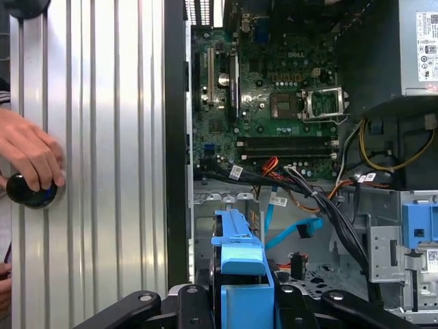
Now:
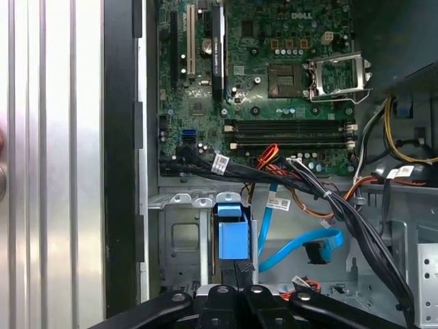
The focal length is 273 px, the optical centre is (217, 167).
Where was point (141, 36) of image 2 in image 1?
[188, 90]
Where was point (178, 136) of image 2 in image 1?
[201, 149]
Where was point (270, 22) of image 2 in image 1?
[272, 60]
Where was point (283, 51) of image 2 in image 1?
[282, 83]
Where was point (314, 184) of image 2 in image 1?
[304, 186]
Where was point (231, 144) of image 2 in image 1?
[242, 156]
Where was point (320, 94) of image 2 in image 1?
[310, 116]
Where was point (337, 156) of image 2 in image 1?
[323, 164]
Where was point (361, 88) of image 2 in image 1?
[341, 113]
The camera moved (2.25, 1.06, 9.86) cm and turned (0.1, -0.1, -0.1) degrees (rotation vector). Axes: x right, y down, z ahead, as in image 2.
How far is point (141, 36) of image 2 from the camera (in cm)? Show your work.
Match in image 1: (188, 90)
Lens distortion: small
With the camera's turn undone = (188, 90) rotated by (-0.1, 0.1, 0.1) degrees = (189, 90)
Shift in y = 90 - 36 = 54 px
Pixels from centre = 90 - 167 = -77 px
Depth = (focal length * move down - pixels from centre * move ahead) / shift = (273 * 1.06 - (-77) * 9.86) / 54 = (289.38 - (-759.22)) / 54 = 1048.6 / 54 = 19.4 cm
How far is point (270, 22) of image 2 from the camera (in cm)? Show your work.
Match in image 1: (272, 60)
Lens distortion: small
With the camera's turn undone = (272, 60) rotated by (-0.1, 0.1, 0.1) degrees = (273, 61)
Shift in y = 61 - 22 = 39 px
Pixels from centre = 61 - 167 = -106 px
Depth = (focal length * move down - pixels from centre * move ahead) / shift = (273 * 1.06 - (-106) * 9.86) / 39 = (289.38 - (-1045.16)) / 39 = 1334.54 / 39 = 34.2 cm
